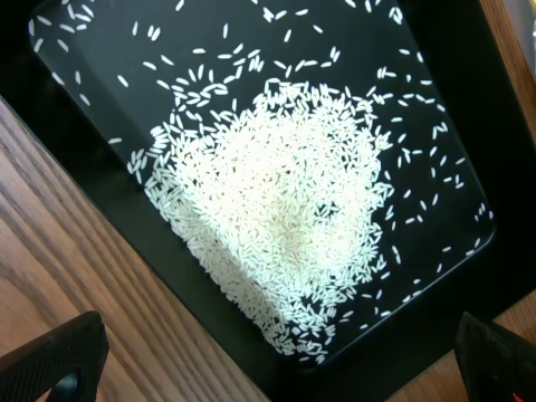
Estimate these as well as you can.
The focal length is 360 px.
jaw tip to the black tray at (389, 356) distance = 15.1 centimetres
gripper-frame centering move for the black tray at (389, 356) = right: 6.4 centimetres / down: 10.8 centimetres
